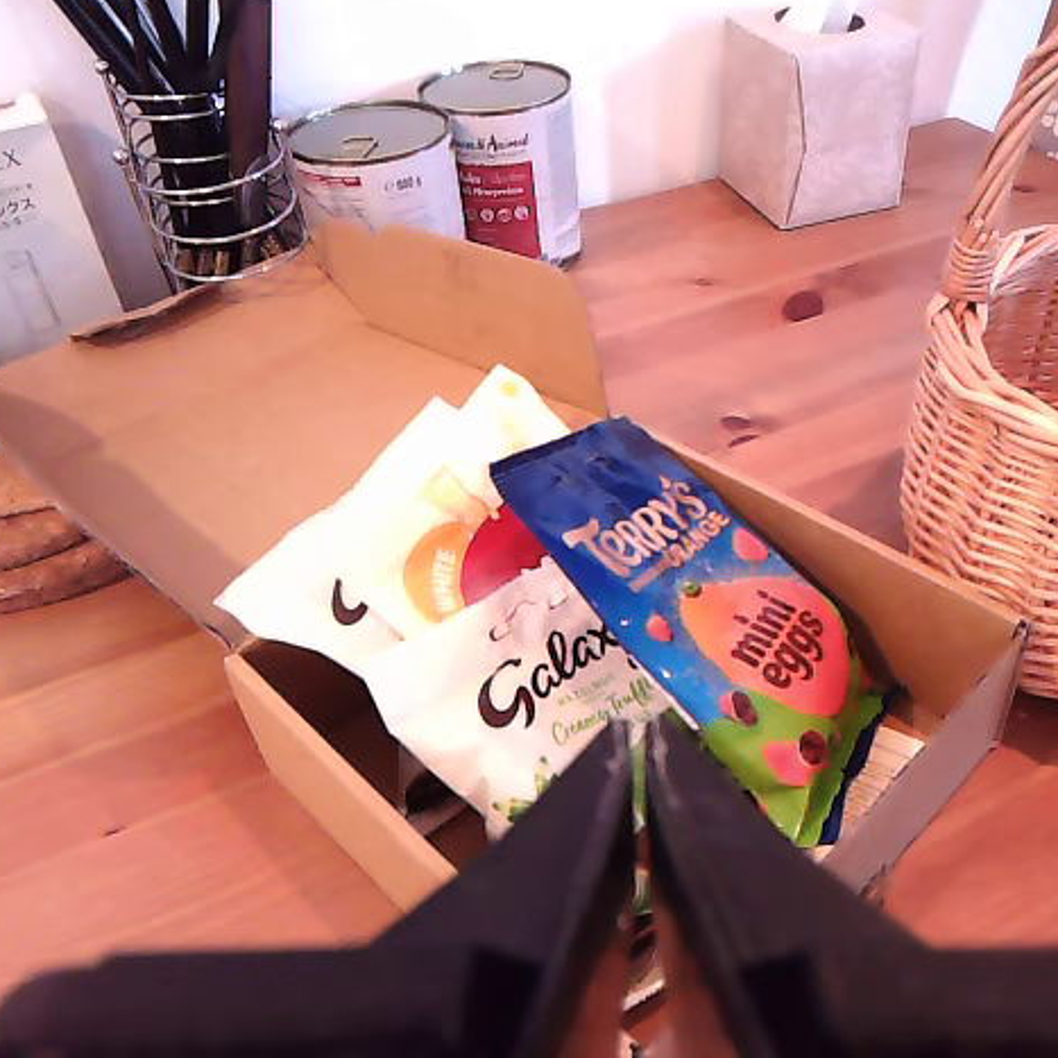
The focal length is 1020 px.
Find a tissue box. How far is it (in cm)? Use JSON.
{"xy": [818, 114], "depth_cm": 70.7}
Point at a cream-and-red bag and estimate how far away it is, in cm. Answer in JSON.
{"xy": [438, 540], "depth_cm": 37.5}
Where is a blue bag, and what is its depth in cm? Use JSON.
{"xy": [710, 615], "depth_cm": 35.7}
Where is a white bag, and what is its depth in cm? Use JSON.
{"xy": [519, 707], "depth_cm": 34.3}
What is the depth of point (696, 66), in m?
0.786
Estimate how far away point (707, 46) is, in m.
0.780
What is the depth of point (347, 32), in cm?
66.7
